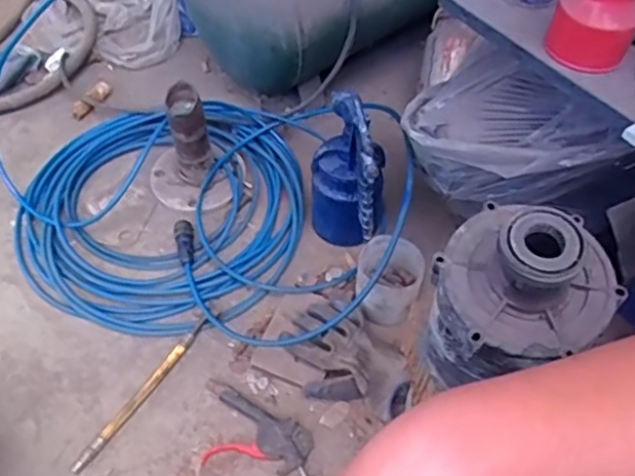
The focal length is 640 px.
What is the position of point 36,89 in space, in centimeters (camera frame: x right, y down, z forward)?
(-52.3, -27.6, 120.4)

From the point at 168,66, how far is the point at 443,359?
3.127ft

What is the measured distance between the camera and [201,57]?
1326 millimetres

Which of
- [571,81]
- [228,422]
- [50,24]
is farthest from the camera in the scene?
[50,24]

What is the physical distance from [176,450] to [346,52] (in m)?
0.70

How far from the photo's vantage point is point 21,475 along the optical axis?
0.78 meters

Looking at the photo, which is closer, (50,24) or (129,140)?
(129,140)

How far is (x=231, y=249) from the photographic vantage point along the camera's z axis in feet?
3.26

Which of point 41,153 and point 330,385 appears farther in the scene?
point 41,153

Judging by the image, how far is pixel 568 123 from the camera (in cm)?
67.3

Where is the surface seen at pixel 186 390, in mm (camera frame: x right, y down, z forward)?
(-173, 201, 850)

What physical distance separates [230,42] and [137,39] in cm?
38.8

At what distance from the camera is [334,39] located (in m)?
1.07

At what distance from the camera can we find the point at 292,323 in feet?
2.91

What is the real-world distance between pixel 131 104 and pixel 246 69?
272mm

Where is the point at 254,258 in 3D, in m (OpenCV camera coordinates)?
(-0.095, 0.031, 0.979)

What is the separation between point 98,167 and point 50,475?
1.680 ft

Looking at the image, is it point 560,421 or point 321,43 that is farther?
point 321,43

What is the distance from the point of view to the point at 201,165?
41.01 inches

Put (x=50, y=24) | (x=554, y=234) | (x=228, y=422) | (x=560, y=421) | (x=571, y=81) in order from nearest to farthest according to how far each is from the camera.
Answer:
1. (x=560, y=421)
2. (x=554, y=234)
3. (x=571, y=81)
4. (x=228, y=422)
5. (x=50, y=24)

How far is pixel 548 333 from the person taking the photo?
497 millimetres

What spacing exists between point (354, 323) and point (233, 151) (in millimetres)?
419

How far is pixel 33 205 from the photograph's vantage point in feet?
3.34
